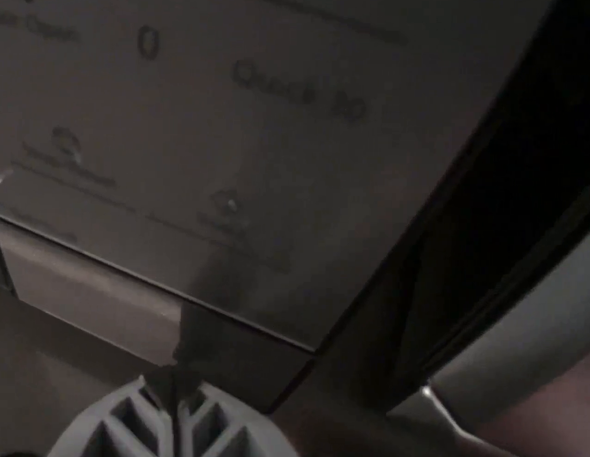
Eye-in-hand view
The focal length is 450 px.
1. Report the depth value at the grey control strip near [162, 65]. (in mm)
59 mm
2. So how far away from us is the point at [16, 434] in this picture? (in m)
0.113 m
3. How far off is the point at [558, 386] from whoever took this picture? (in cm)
8.5 cm
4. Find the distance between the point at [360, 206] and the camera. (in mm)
68 mm
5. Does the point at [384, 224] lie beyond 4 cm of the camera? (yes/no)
yes
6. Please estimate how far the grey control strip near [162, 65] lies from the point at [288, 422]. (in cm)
12.1 cm
